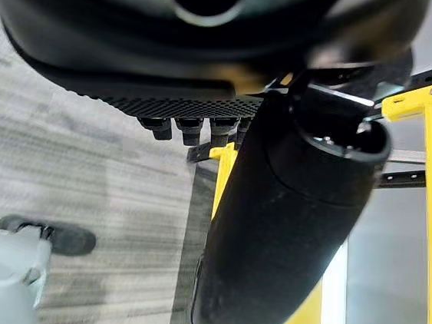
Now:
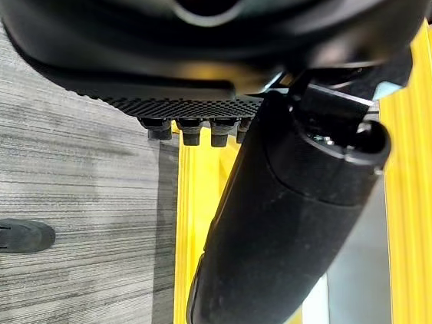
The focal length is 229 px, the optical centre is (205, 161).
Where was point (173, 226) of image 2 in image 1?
[198, 247]
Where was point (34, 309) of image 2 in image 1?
[66, 310]
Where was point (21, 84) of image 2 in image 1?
[88, 104]
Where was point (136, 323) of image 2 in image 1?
out of view
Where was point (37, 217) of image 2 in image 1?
[83, 223]
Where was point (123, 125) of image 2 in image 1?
[165, 147]
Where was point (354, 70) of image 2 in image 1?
on the gripper
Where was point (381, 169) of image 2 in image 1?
on the gripper
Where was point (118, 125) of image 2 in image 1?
[162, 146]
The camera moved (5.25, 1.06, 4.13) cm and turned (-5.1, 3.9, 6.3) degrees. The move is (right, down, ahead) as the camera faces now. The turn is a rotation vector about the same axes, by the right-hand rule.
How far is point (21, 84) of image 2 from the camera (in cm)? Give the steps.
In image 1: (88, 104)
Lens distortion: small
Without the rotation = (88, 104) rotated by (5.1, -3.9, -6.3) degrees = (57, 94)
Parallax in x = 57 - 21 = 36 px
Pixels from centre = 57 - 205 = -148 px
Depth = (focal length · move right - pixels from centre · move ahead) / parallax = (229 · 5.25 - (-148) · 4.13) / 36 = (1202.25 - (-611.24)) / 36 = 1813.49 / 36 = 50.4 cm
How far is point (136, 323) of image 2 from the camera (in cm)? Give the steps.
In image 1: out of view, so can't triangulate
Estimated depth ≈ 62.2 cm
